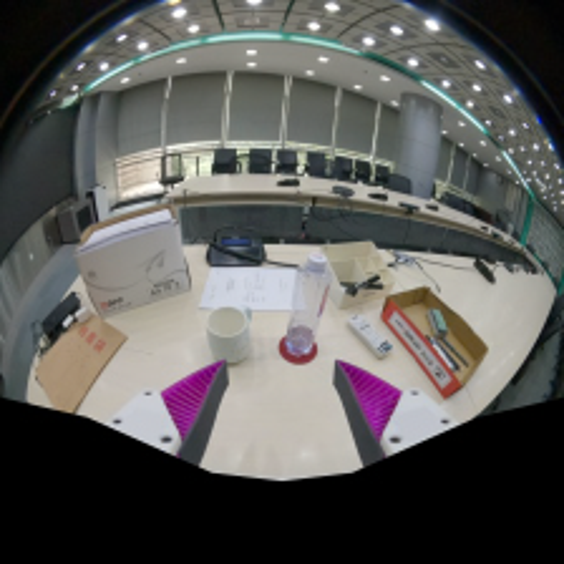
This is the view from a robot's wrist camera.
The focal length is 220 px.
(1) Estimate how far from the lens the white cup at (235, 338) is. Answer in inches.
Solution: 15.4 in
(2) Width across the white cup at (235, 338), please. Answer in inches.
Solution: 3.0 in
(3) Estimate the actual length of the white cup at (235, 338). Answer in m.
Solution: 0.109 m
